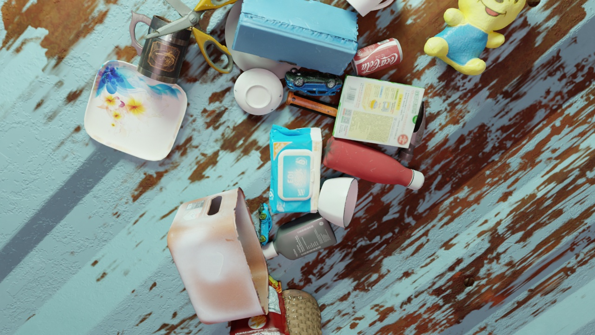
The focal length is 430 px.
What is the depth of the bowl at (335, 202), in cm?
96.4
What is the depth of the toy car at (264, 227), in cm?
100.6
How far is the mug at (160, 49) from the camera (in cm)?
82.0
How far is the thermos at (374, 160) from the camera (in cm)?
95.6
